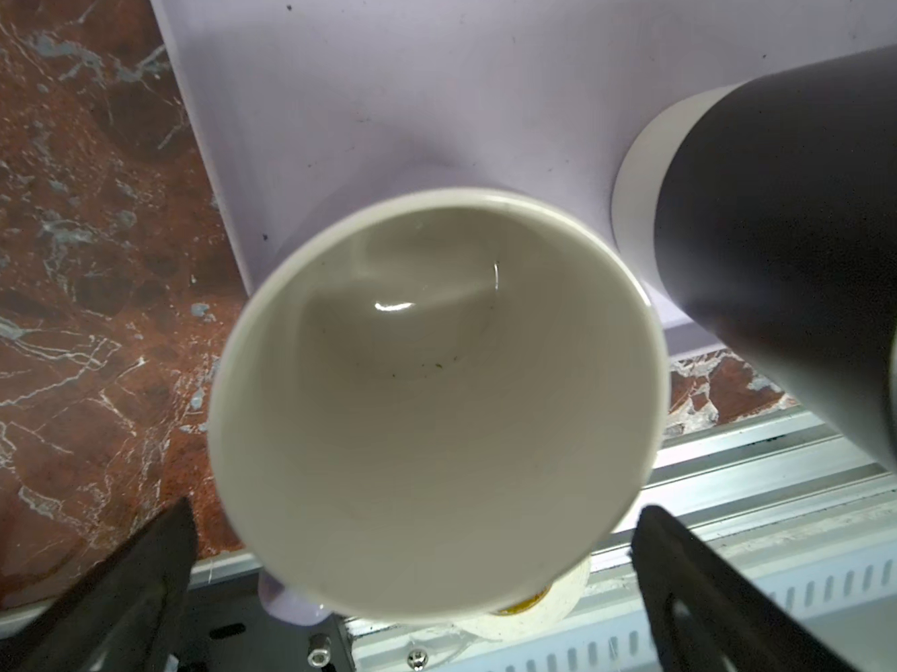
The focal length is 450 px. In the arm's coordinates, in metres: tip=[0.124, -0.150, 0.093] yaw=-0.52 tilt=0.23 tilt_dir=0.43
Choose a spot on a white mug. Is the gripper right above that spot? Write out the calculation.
White mug: pixel (411, 337)
Spot straight below the gripper: (382, 351)
Gap right in the image ≈ 0.011 m
Gap up in the image ≈ 0.007 m
Image right, in the arm's axes = (cos(yaw), sin(yaw)) = (cos(-0.52), sin(-0.52)) = (0.868, -0.497)
Image up, in the arm's axes = (-sin(yaw), cos(yaw)) = (0.497, 0.868)
Move = gap right * image right + gap up * image up = 0.011 * (0.868, -0.497) + 0.007 * (0.497, 0.868) = (0.013, 0.001) m
New position = tip + move = (0.124, -0.150) + (0.013, 0.001) = (0.137, -0.149) m
Length of the move = sqrt(0.013^2 + 0.001^2) = 0.013 m
Lined up (within 0.02 m)? 0.013 < 0.02, so yes
